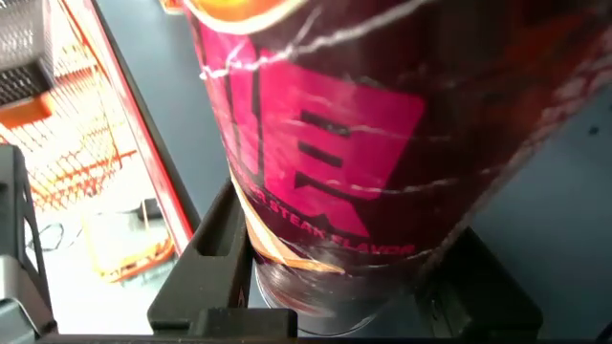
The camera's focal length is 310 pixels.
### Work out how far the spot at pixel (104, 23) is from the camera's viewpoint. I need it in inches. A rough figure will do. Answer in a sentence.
Seen from the camera, the spot at pixel (104, 23) lies at a depth of 20 in.

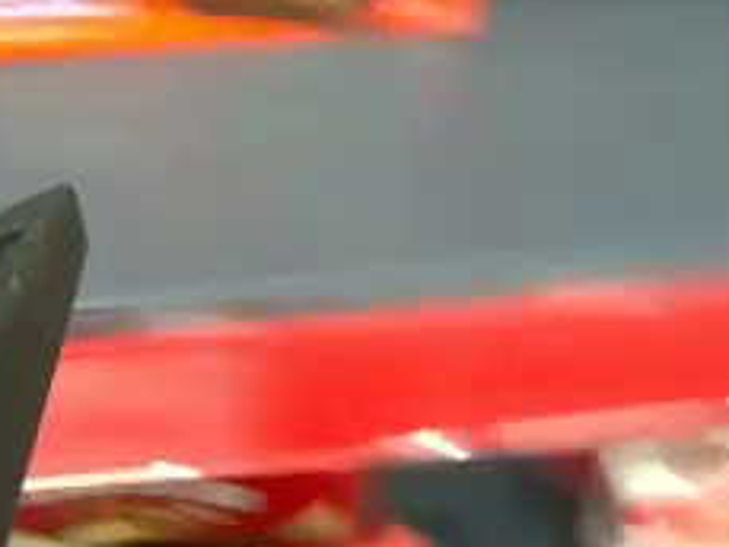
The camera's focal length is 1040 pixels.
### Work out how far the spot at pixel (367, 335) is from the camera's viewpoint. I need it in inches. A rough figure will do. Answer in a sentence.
Seen from the camera, the spot at pixel (367, 335) lies at a depth of 10 in.

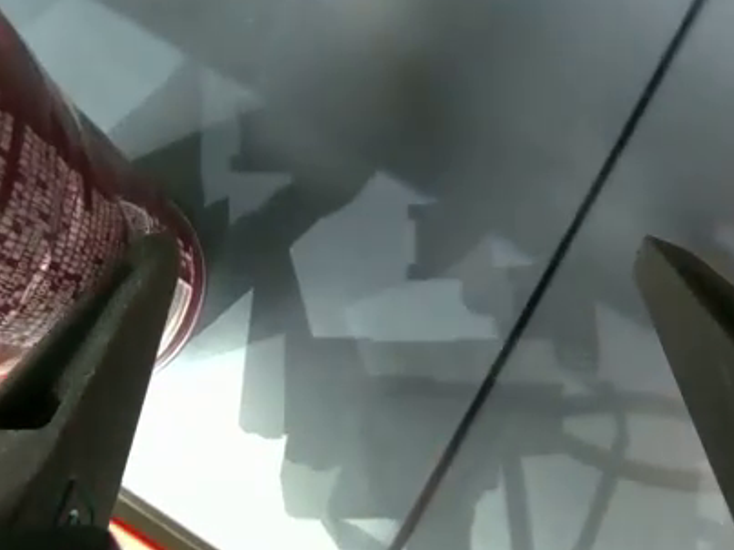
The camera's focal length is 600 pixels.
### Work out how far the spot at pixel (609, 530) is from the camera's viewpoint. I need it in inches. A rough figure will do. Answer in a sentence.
Seen from the camera, the spot at pixel (609, 530) lies at a depth of 7 in.

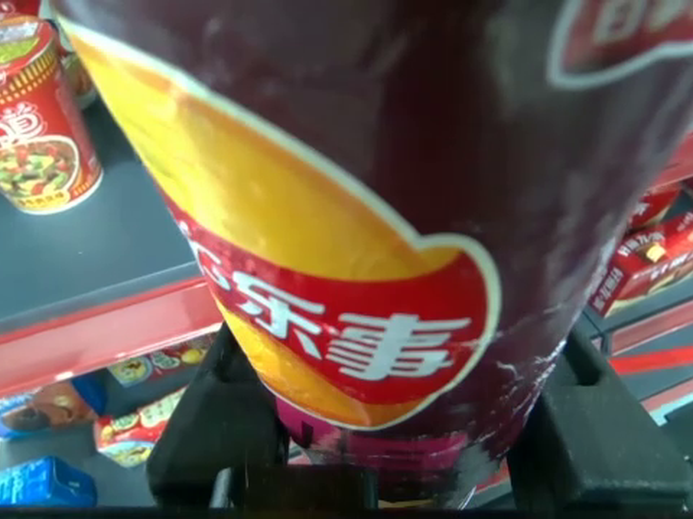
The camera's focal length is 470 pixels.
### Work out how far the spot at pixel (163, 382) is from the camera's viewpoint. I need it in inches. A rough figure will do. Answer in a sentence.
Seen from the camera, the spot at pixel (163, 382) lies at a depth of 26 in.

